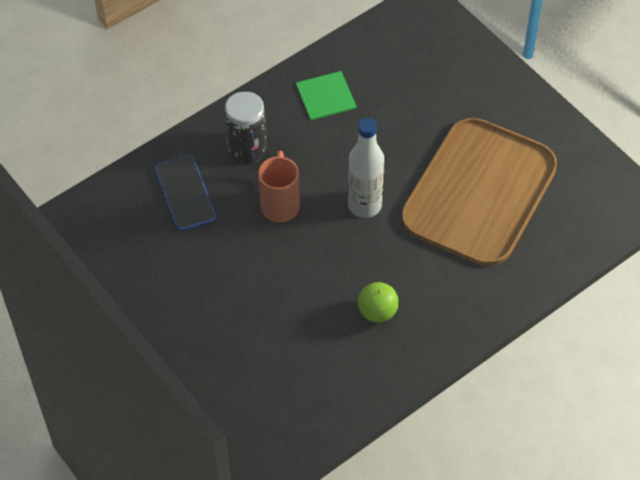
**Straight-line distance, the mug at <279, 188> to pixel <135, 261>?**
0.29 m

**Estimate depth: the bottle at <365, 172>.**
2.66 m

**Checking: how far is the phone at <185, 193> from my camera right now?**
2.79 m

**For this image, is the jar at <245, 127> less than 5.7 m away from the camera? Write 1 for yes and 0 for no.**
1

**How far would I have to move to get from the bottle at <365, 172> to the phone at <185, 193> in a straight line?**
0.35 m

**Estimate how far from the lens the mug at <279, 188> is.**
2.68 m

**Give me the depth of pixel <4, 359>.**
3.60 m

